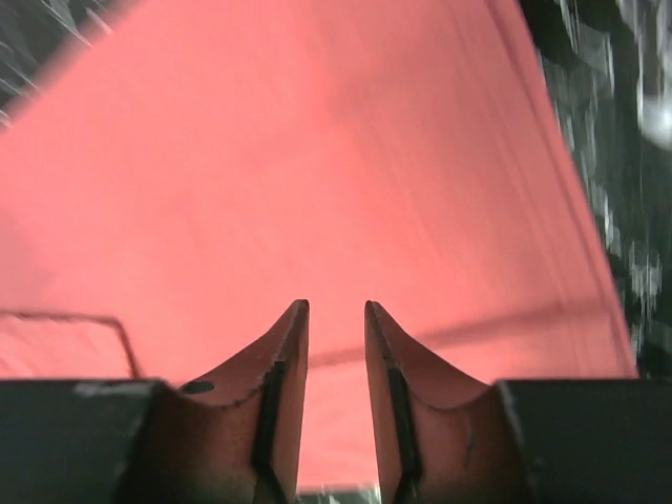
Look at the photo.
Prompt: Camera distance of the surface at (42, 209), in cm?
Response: 33.2

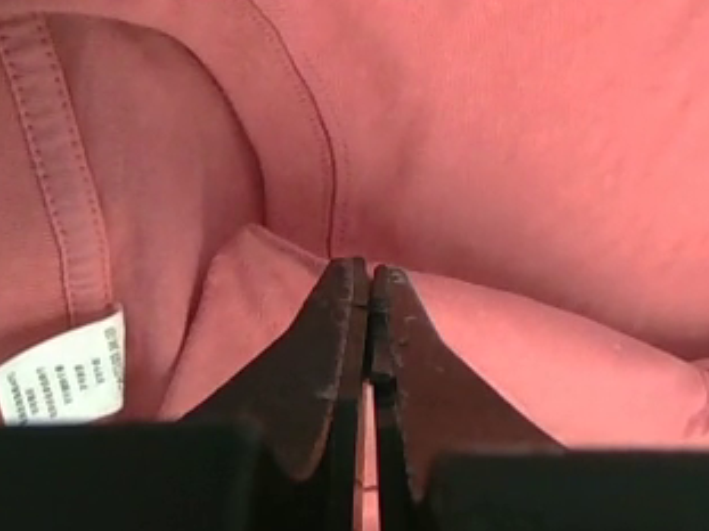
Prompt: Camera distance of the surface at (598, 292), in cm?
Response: 31.7

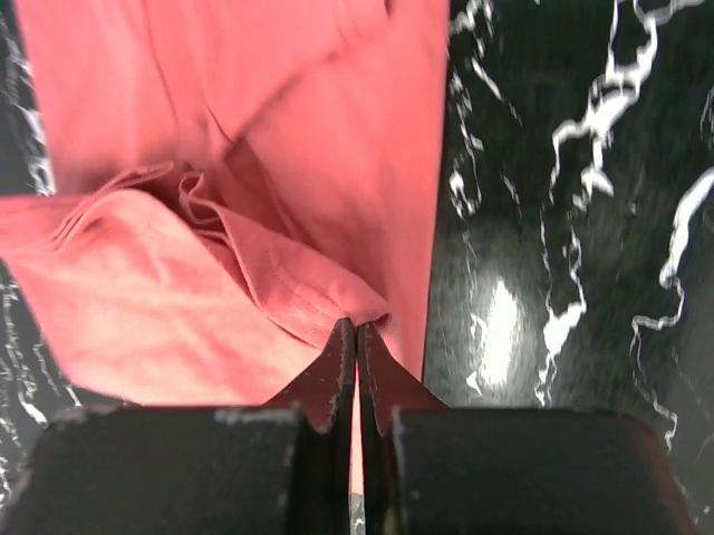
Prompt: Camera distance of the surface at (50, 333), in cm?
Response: 27.6

